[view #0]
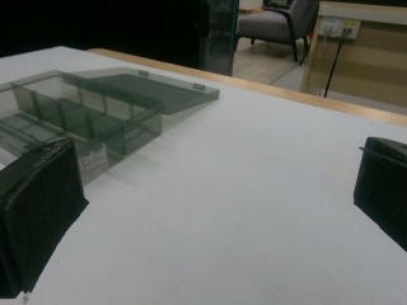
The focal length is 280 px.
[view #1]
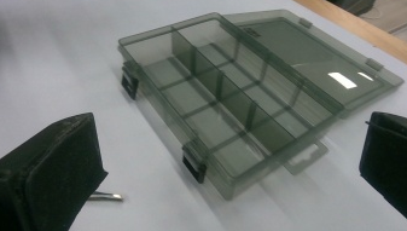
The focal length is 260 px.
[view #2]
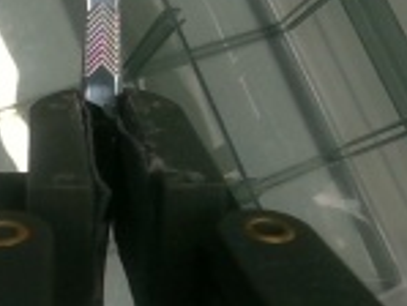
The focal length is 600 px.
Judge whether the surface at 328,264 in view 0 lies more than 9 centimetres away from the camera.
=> yep
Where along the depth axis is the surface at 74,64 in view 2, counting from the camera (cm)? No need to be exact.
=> I'd say 18 centimetres.
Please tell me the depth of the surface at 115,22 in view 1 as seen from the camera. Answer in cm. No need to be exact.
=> Somewhere near 38 centimetres.
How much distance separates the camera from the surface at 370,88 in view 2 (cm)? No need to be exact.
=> I'd estimate 20 centimetres.
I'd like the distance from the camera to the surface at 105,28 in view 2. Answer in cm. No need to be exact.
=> 10 centimetres, roughly.
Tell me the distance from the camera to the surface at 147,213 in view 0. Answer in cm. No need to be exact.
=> Depth: 22 centimetres.
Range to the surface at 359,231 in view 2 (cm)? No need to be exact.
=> About 21 centimetres.
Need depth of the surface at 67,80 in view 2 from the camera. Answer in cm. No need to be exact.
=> Depth: 18 centimetres.
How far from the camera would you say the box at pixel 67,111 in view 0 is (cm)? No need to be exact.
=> Approximately 30 centimetres.
